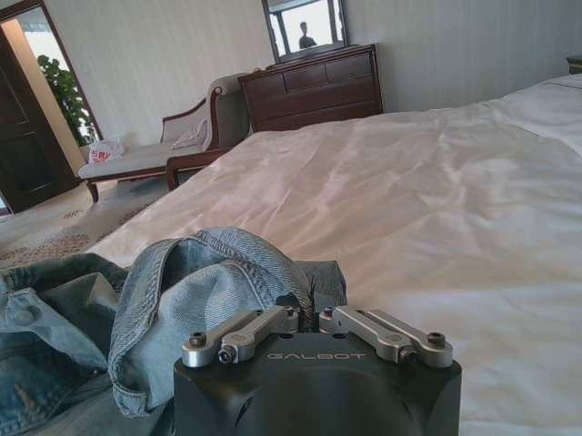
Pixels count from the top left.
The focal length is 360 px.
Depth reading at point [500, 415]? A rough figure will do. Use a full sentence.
In this image, the depth of point [500, 415] is roughly 0.30 m.
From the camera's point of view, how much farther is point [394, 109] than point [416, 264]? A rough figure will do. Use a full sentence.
Measured from the camera, point [394, 109] sits behind point [416, 264] by 2.76 m.
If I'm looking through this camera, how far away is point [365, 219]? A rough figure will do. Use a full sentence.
The photo places point [365, 219] at a depth of 0.66 m.
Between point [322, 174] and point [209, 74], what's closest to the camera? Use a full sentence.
Between point [322, 174] and point [209, 74], the one that comes first in depth is point [322, 174].
